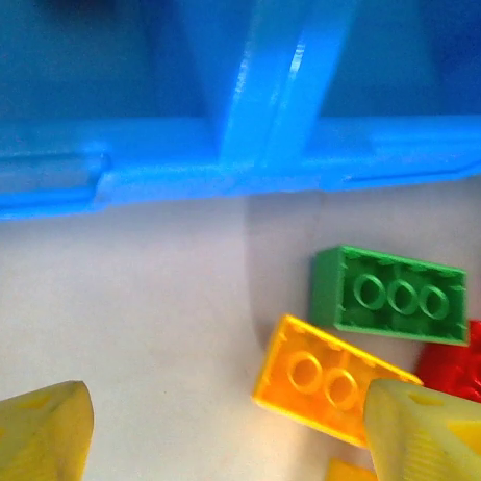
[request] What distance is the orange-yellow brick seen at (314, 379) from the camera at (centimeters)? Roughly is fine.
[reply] Roughly 15 cm
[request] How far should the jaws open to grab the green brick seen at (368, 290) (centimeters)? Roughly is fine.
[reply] Roughly 3 cm
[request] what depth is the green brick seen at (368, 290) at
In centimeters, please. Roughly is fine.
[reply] Roughly 16 cm
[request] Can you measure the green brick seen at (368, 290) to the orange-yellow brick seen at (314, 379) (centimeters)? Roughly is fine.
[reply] Roughly 4 cm
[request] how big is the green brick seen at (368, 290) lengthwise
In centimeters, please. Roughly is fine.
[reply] Roughly 7 cm
